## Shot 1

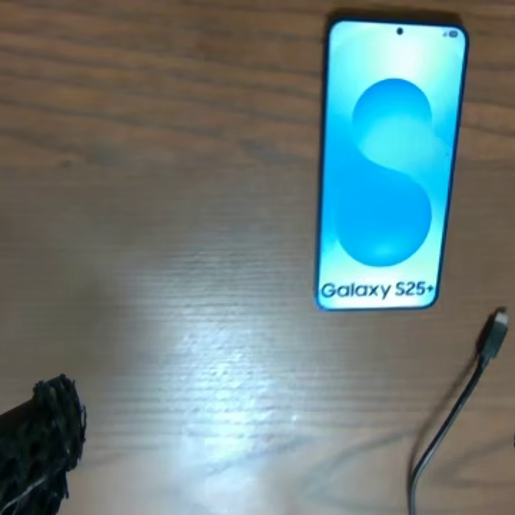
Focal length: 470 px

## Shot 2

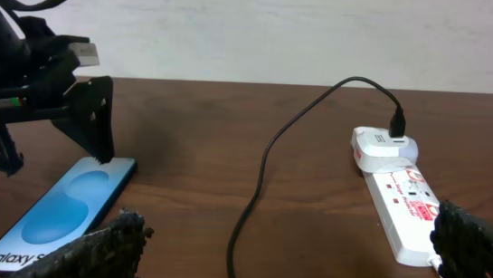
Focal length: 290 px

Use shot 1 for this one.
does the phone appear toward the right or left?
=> right
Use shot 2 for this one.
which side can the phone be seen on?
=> left
